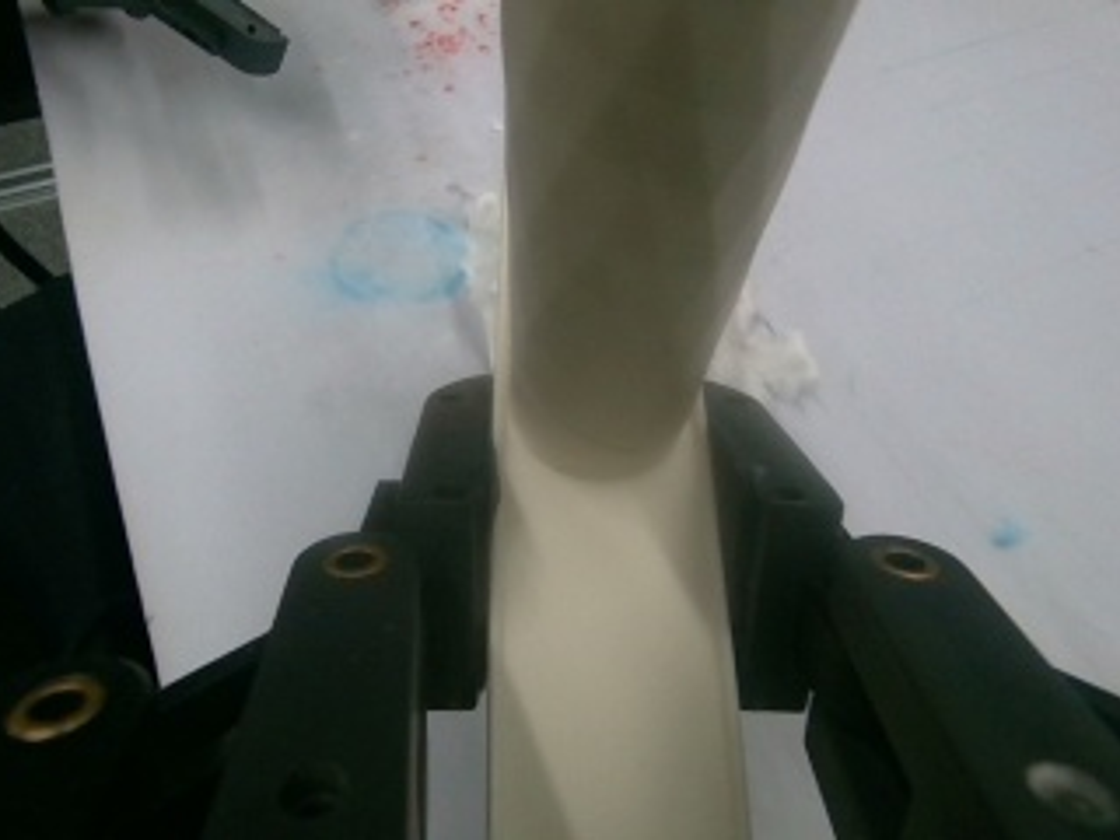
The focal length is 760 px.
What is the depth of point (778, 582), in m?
0.08
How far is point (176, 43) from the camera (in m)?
0.33
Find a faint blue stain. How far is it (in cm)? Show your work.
Location: (397, 257)
Endpoints: (330, 255), (467, 255)
Size in the image = 467 - 330 = 137 px
True size ≈ 4.8 cm
Depth = focal length × true size / size in the image = 760 × 4.8 / 137 = 26.6 cm
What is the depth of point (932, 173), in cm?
30.2
